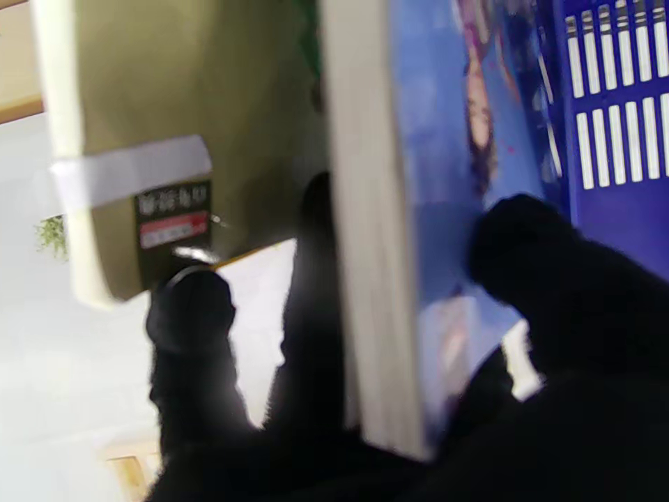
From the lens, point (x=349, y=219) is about 67 millimetres away.
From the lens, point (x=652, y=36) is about 209 millimetres away.
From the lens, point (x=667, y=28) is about 205 millimetres away.
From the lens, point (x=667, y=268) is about 229 millimetres away.
